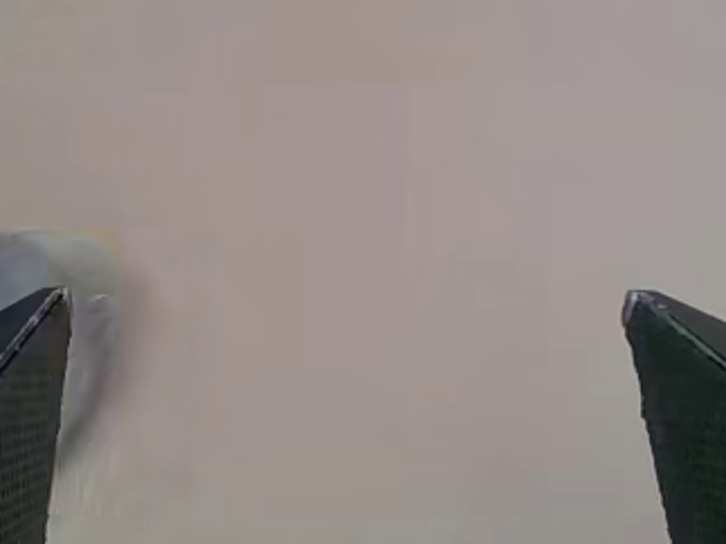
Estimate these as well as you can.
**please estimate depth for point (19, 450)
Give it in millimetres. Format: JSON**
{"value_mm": 84}

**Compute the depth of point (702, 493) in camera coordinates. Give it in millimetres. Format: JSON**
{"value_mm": 93}

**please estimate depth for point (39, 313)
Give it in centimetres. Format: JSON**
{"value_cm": 9.6}

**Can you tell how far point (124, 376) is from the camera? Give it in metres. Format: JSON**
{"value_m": 0.271}

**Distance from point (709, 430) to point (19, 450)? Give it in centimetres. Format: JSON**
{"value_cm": 6.7}

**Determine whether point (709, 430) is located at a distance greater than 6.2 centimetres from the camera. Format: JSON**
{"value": true}

